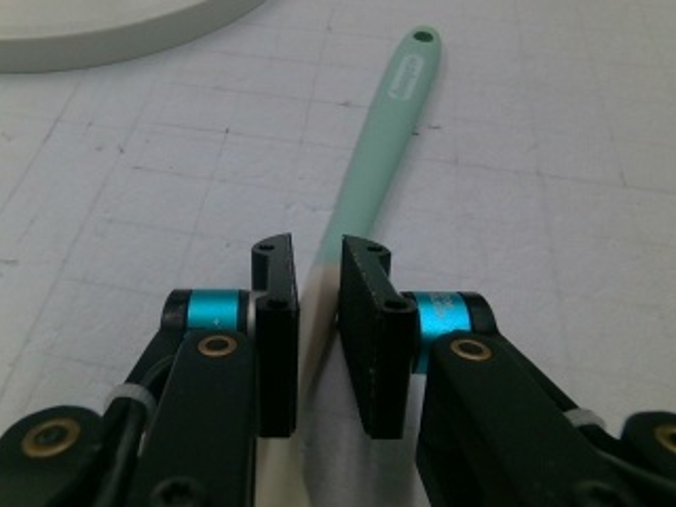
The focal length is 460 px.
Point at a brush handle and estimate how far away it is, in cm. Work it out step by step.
Location: (398, 102)
Edges: (359, 138), (403, 155)
Apparent span = sqrt((403 - 359)^2 + (155 - 138)^2) = 47 px
Real span ≈ 1.4 cm
Distance from the camera = focal length * real span / apparent span = 460 * 1.4 / 47 = 13.7 cm
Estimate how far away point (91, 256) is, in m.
0.124
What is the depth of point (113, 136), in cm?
14.7
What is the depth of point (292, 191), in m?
0.135
